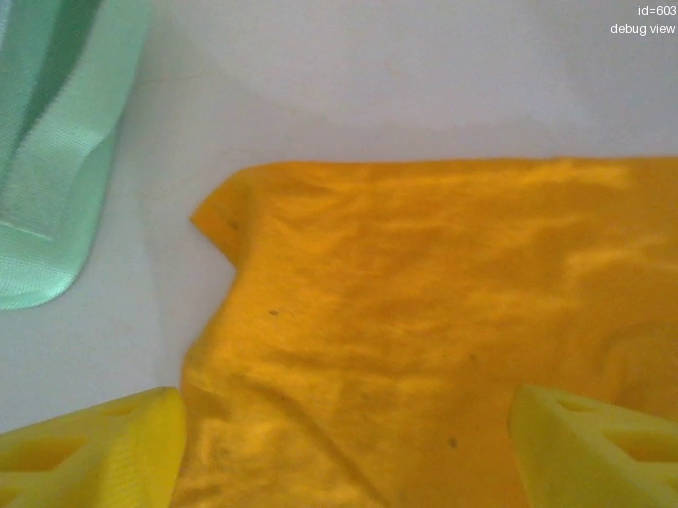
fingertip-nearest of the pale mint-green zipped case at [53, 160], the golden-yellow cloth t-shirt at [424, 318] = The golden-yellow cloth t-shirt.
